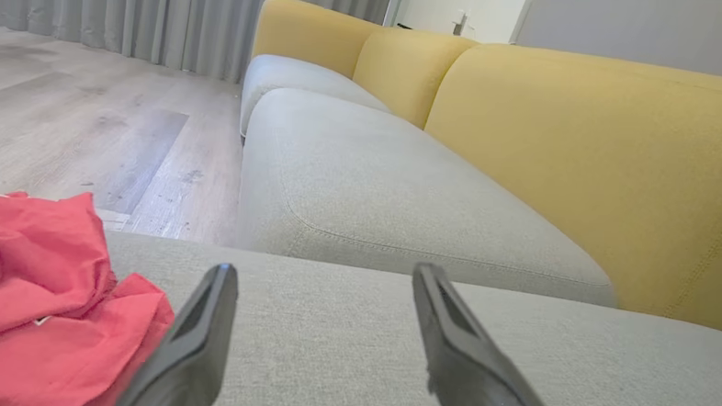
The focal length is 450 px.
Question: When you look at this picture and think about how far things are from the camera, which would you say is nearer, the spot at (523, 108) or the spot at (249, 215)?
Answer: spot at (249, 215)

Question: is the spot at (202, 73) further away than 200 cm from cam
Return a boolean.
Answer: True

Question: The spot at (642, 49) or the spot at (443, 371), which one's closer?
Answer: spot at (443, 371)

